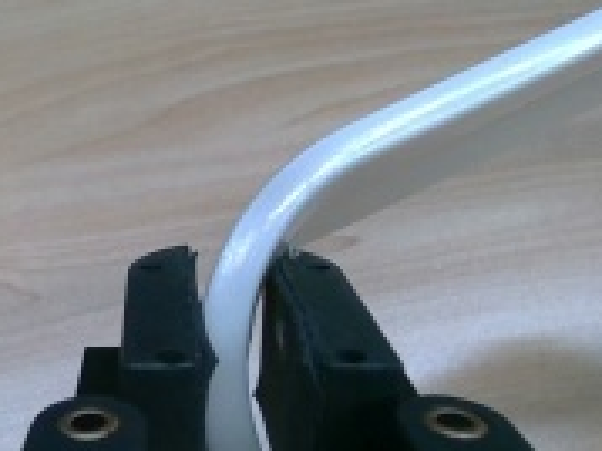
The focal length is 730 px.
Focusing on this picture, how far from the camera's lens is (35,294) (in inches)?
7.63

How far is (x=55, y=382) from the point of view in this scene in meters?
0.180

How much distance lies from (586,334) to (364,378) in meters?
0.149

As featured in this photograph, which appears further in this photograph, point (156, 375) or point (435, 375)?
point (435, 375)

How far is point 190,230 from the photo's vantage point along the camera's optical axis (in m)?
0.212

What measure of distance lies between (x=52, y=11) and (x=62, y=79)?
35mm

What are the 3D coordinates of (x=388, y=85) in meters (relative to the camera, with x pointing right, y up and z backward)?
(0.027, 0.045, -0.253)

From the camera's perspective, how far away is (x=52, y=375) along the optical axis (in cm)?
18.1

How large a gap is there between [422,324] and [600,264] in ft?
0.180

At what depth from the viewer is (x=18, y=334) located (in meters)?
0.186

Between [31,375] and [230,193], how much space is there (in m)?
0.080

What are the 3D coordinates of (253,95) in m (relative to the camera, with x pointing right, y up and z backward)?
(-0.016, 0.042, -0.244)

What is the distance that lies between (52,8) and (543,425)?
0.685 ft

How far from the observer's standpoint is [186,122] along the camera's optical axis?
235mm

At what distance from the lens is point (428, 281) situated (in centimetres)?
21.2

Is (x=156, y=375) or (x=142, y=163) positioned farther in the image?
(x=142, y=163)

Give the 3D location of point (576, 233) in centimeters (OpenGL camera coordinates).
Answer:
(7.6, -0.3, -22.7)

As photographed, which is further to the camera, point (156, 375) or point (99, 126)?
point (99, 126)

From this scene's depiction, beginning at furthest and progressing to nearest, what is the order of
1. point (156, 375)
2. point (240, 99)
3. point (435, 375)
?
point (240, 99), point (435, 375), point (156, 375)

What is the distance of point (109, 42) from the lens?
0.252 metres

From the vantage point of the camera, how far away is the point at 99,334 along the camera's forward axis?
0.190 metres

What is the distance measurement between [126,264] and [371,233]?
7.1 centimetres

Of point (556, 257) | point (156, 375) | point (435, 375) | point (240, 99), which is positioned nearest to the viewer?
point (156, 375)
